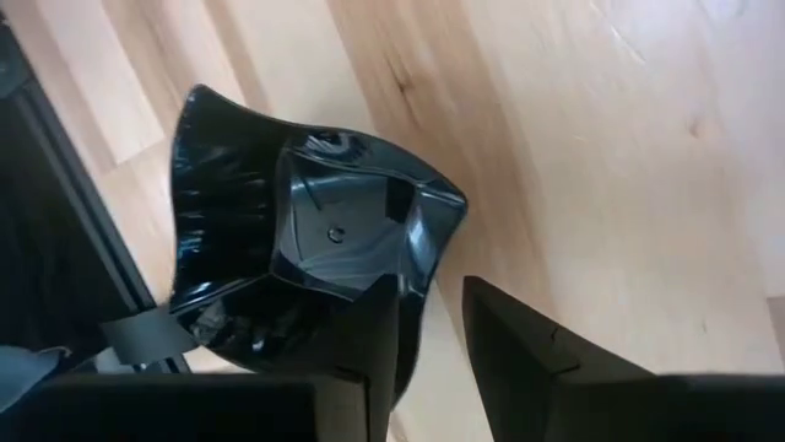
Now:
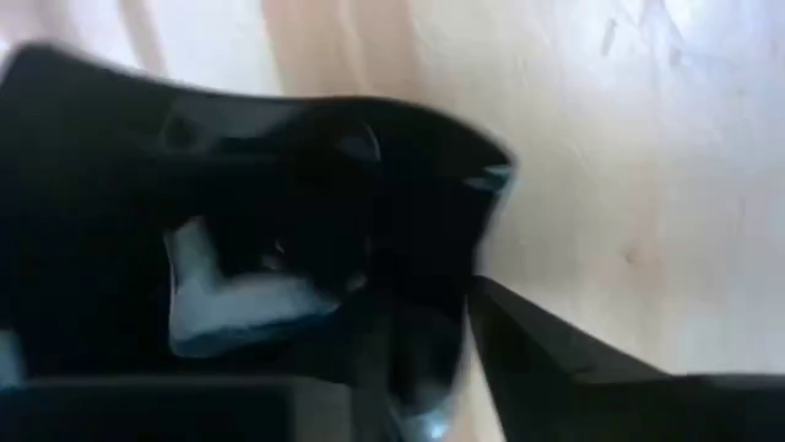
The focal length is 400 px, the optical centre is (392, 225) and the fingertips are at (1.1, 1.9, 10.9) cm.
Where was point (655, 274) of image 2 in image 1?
[725, 143]
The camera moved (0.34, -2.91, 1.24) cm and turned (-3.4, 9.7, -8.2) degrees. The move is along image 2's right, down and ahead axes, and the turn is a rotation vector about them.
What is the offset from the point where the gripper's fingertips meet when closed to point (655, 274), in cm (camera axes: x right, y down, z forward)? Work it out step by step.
Same point in image 1: (725, 143)
Lens distortion: small
Without the rotation = (725, 143) rotated by (3.4, -9.7, 8.2) degrees = (635, 168)
Parallax in y = 168 - 274 = -106 px
Pixels from centre = 168 - 225 = -57 px
Depth = (focal length · move down - pixels from centre · move ahead) / parallax = (400 · (-2.91) - (-57) · 1.24) / (-106) = (-1164 - (-70.68)) / (-106) = -1093.32 / (-106) = 10.3 cm
Right of the camera = (x - centre x) · depth / focal length = (655 - 392) · 10.3 / 400 = 6.8 cm
Down from the camera = (y - centre y) · depth / focal length = (274 - 225) · 10.3 / 400 = 1.3 cm
Offset = (right, down, depth) - fingertips = (6.8, 1.3, 10.3) - (1.1, 1.9, 10.9) = (5.7, -0.6, -0.6) cm
Between the fingers? no
